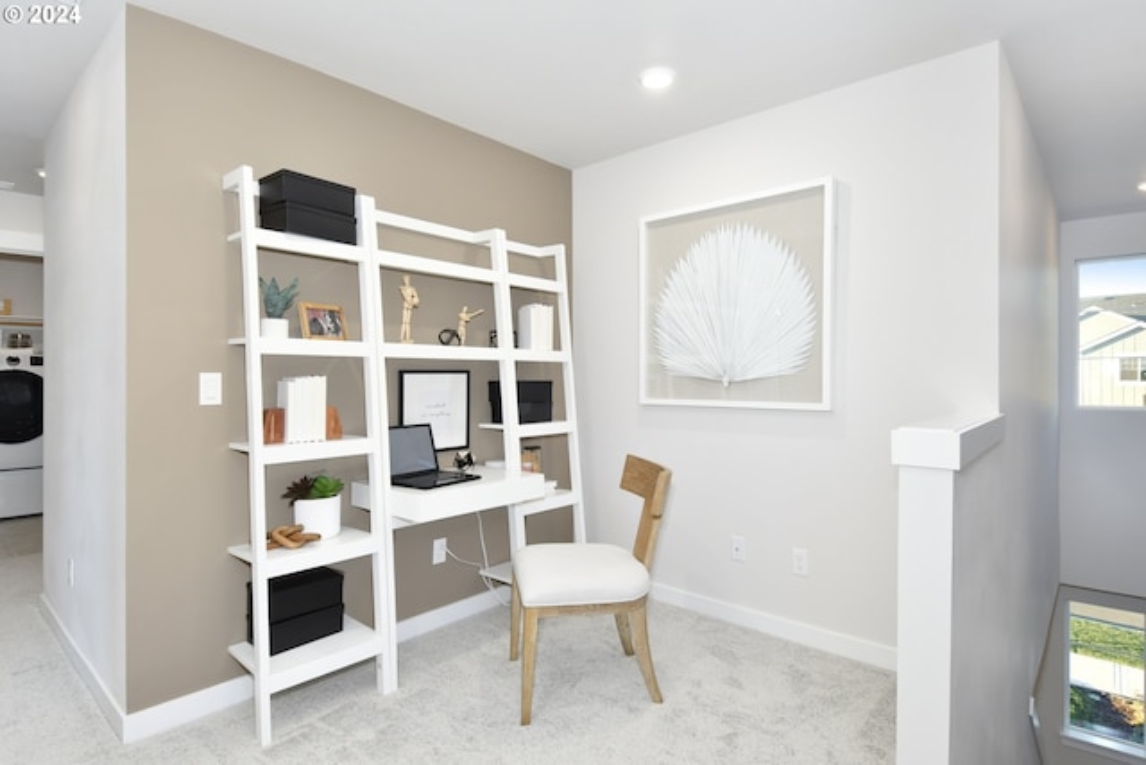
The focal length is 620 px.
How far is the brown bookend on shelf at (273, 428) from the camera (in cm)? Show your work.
Edges: (273, 407), (273, 444)
True size ≈ 13.4 cm
Size in pixels = 444 - 407 = 37 px
Depth = focal length * true size / size in pixels = 620 * 13.4 / 37 = 224.5 cm
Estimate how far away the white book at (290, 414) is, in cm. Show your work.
Edges: (286, 377), (290, 443)
True size ≈ 23.8 cm
Size in pixels = sqrt((290 - 286)^2 + (443 - 377)^2) = 66 px
Depth = focal length * true size / size in pixels = 620 * 23.8 / 66 = 223.6 cm
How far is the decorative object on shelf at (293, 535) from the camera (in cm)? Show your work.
Edges: (266, 536), (320, 536)
True size ≈ 20.1 cm
Size in pixels = 320 - 266 = 54 px
Depth = focal length * true size / size in pixels = 620 * 20.1 / 54 = 230.8 cm
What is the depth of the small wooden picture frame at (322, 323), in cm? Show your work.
Edges: (300, 322), (345, 322)
True size ≈ 17.9 cm
Size in pixels = 345 - 300 = 45 px
Depth = focal length * true size / size in pixels = 620 * 17.9 / 45 = 246.6 cm
